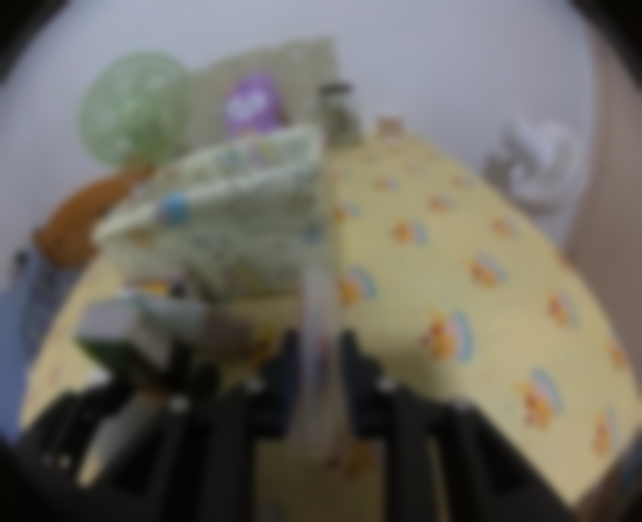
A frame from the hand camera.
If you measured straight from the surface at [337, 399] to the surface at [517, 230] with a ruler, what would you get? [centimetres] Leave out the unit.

25.7

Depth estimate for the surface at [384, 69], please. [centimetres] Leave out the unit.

43.7

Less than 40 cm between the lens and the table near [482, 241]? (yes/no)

Yes.

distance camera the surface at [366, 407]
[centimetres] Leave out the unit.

7.0

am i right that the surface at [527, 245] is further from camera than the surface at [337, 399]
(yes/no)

Yes.

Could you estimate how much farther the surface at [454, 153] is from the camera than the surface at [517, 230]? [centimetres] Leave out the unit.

37.9

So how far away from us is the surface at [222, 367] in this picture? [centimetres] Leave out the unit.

15.3

